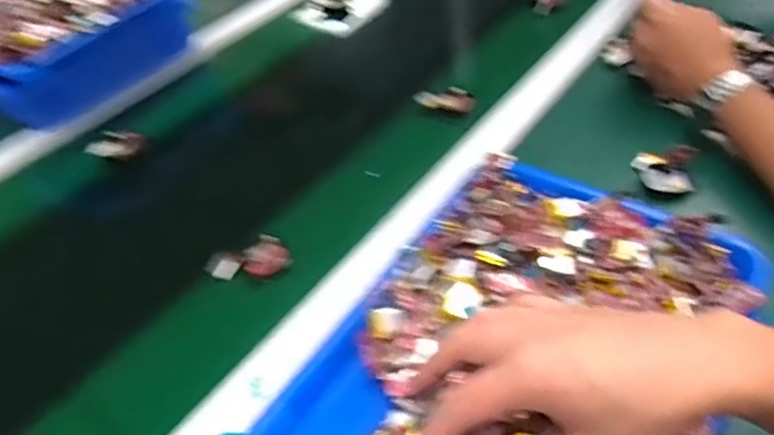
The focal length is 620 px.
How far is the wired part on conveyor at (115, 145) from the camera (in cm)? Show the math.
Edges: (86, 145), (146, 145)
Actual span ≈ 6.4 cm
Apparent span = 146 - 86 = 60 px
Distance = focal length * actual span / apparent span = 620 * 6.4 / 60 = 66.1 cm
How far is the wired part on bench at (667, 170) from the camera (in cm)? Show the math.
Edges: (632, 159), (691, 158)
Actual span ≈ 5.4 cm
Apparent span = sqrt((691 - 632)^2 + (159 - 158)^2) = 59 px
Distance = focal length * actual span / apparent span = 620 * 5.4 / 59 = 56.7 cm
